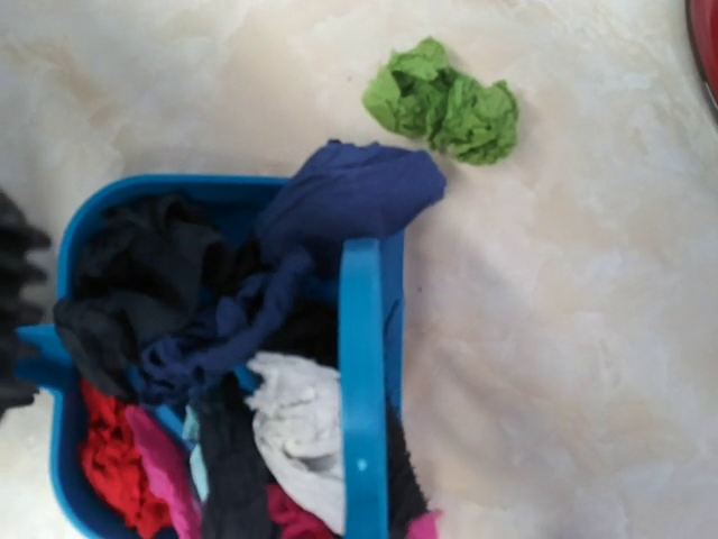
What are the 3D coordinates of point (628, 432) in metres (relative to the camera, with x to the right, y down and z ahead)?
(0.104, 0.061, 0.199)

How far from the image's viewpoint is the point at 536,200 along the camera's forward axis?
0.678ft

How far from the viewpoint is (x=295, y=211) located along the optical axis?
0.169 meters

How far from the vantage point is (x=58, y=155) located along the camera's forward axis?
0.192 metres

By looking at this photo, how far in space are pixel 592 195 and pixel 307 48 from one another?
12.2 centimetres

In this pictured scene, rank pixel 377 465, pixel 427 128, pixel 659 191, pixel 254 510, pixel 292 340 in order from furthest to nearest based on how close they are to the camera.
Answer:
1. pixel 659 191
2. pixel 427 128
3. pixel 292 340
4. pixel 254 510
5. pixel 377 465

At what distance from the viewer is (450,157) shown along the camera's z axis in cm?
20.5

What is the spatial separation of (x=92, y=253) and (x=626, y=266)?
0.190 meters

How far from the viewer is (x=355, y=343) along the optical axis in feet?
0.367

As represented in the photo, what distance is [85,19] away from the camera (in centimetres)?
19.9

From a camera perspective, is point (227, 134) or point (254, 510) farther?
point (227, 134)

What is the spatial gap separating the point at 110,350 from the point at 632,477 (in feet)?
0.619

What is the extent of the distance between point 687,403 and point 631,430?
0.028m

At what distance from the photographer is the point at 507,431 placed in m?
0.195

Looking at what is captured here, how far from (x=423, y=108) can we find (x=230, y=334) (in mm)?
101

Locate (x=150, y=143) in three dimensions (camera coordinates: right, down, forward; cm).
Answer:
(-7.2, -4.5, 19.6)

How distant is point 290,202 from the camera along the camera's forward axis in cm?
16.9

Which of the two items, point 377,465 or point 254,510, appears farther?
point 254,510

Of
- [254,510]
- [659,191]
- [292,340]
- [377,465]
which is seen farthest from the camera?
[659,191]

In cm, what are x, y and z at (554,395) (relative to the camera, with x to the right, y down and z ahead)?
(7.3, 4.6, 19.8)

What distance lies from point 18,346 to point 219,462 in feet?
0.234

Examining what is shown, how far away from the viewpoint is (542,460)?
0.195 m

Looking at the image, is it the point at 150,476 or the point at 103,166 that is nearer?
the point at 150,476
